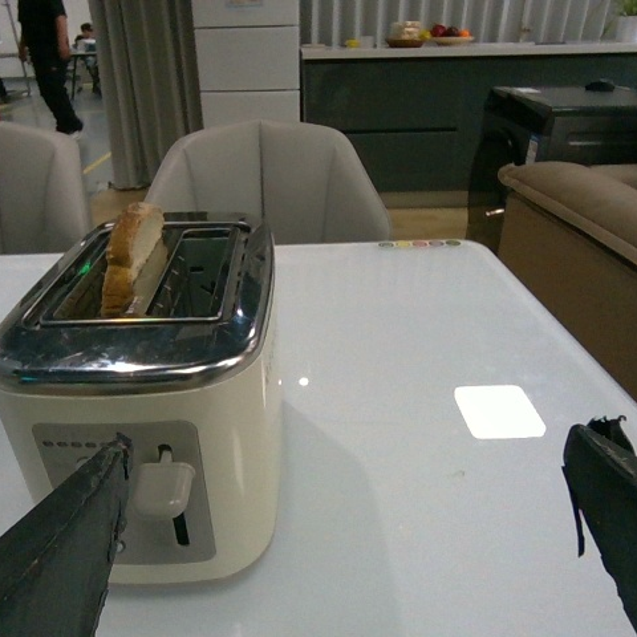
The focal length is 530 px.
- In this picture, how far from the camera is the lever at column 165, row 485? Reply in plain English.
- Measured from the camera, the lever at column 165, row 485 is 25.3 cm away.
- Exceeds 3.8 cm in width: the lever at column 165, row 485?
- Nope
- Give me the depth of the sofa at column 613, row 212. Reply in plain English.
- From the viewpoint of this photo, the sofa at column 613, row 212 is 120.2 cm away.
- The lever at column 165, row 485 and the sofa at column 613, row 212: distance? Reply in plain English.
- The direct distance between the lever at column 165, row 485 and the sofa at column 613, row 212 works out to 129.5 cm.
